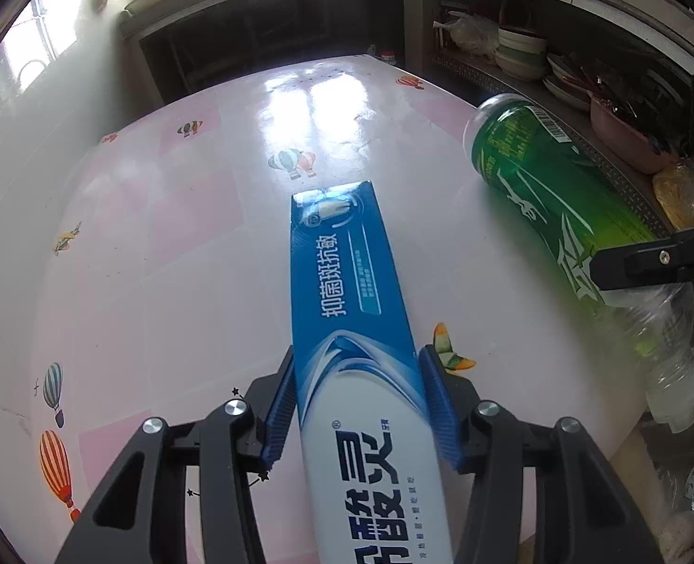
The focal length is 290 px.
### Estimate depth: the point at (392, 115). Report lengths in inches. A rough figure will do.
approximately 10 in

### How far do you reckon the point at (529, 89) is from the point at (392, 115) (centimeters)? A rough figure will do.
approximately 62 cm

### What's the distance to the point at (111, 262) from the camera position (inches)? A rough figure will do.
approximately 8 in

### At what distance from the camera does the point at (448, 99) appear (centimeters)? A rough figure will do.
approximately 27 cm

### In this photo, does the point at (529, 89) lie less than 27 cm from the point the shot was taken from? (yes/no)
no

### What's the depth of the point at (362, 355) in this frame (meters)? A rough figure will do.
approximately 0.09 m

